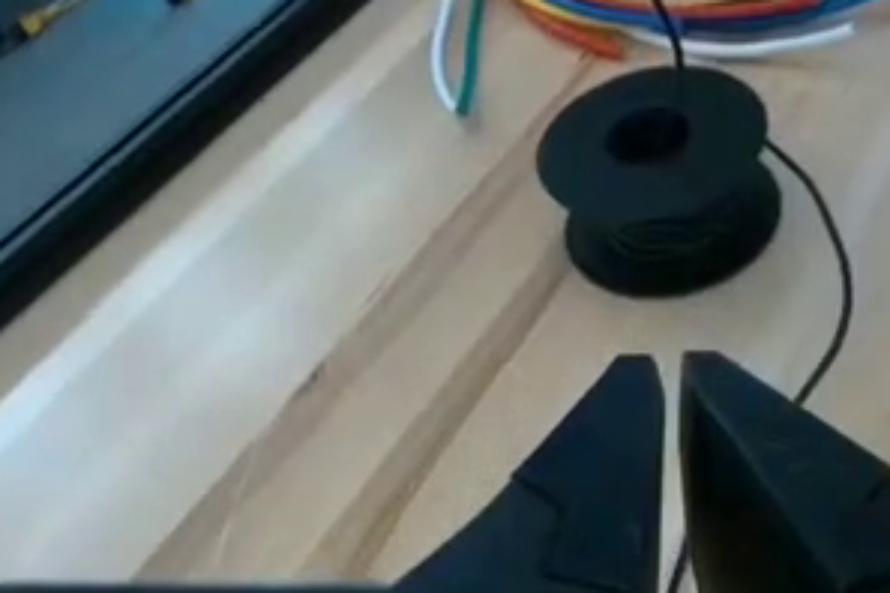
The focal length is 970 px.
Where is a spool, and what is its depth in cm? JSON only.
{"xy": [657, 181], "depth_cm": 26.8}
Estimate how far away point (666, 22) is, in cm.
36.5
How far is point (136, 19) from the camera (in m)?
2.72
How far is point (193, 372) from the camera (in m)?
0.32
